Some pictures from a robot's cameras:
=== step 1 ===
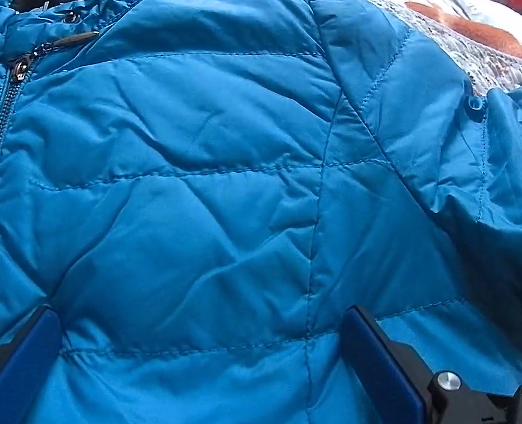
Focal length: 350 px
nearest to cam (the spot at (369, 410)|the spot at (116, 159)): the spot at (369, 410)
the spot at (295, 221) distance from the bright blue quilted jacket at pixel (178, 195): 4.1 centimeters
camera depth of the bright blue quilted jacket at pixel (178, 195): 11.6 centimeters
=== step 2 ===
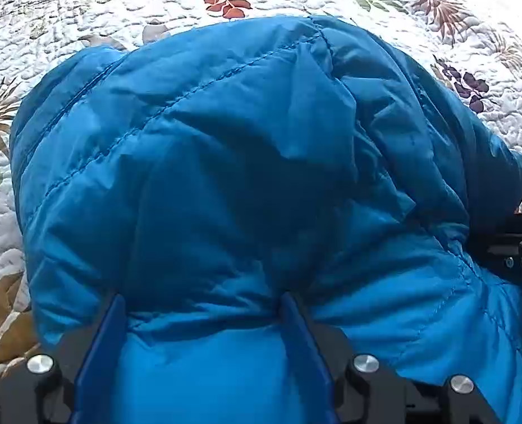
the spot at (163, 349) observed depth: 10.5 centimeters
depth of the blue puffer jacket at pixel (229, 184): 11.2 centimeters
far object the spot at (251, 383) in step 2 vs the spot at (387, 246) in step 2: the spot at (387, 246) in step 2
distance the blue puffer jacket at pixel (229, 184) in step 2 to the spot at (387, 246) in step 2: 6.2 centimeters
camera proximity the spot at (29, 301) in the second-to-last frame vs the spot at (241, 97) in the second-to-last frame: the spot at (29, 301) in the second-to-last frame
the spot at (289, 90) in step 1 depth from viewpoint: 14.1 centimeters
